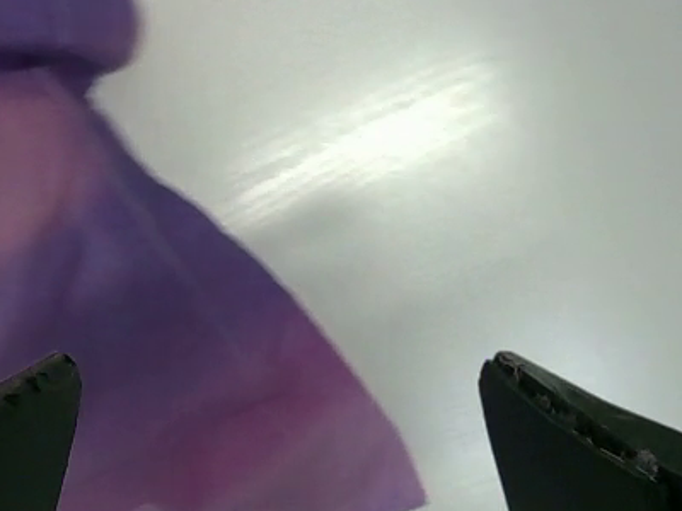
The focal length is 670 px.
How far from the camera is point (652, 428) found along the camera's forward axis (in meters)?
0.100

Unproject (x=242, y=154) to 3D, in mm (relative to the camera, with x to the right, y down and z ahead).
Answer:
(-46, -47, 310)

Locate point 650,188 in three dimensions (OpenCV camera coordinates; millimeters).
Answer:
(144, -31, 325)

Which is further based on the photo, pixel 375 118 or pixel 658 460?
pixel 375 118

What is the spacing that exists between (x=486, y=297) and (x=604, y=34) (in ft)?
0.443

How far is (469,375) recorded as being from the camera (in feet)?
1.060

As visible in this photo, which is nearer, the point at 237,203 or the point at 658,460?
the point at 658,460

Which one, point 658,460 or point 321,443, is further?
point 321,443

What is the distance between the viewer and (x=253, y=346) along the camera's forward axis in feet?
0.957

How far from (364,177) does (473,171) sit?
51 millimetres

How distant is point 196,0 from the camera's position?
0.305 m

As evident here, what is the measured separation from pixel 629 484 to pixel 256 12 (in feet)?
0.893

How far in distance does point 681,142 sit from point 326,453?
0.221 m

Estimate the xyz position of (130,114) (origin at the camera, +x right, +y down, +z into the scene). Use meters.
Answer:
(-0.098, -0.066, 0.306)

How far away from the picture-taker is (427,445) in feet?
1.062

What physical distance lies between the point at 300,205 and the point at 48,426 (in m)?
0.201

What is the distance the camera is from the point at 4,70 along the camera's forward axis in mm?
235

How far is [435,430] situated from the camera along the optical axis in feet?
1.061

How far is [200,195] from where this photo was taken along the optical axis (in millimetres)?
310

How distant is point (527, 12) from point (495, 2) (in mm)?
16

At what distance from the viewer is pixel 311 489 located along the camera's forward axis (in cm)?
31.4
